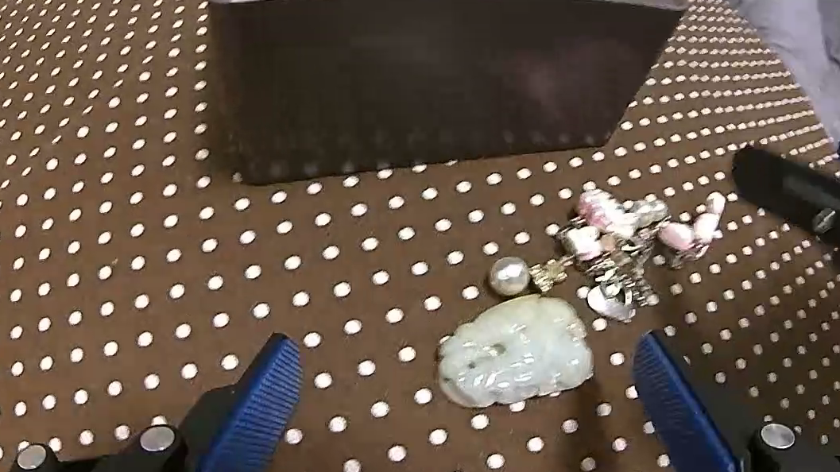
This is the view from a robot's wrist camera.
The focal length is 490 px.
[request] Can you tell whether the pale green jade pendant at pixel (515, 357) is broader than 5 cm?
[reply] No.
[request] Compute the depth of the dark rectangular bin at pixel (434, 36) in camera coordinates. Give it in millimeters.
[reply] It's about 120 mm away.
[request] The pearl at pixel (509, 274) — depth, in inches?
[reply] It's roughly 5.6 in from the lens.
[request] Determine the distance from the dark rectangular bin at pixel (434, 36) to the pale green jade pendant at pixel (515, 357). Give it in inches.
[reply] My estimate is 3.4 in.
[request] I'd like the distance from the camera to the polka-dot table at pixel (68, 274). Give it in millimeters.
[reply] 110 mm from the camera.
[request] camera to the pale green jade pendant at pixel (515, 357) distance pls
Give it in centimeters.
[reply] Its depth is about 12.4 cm.
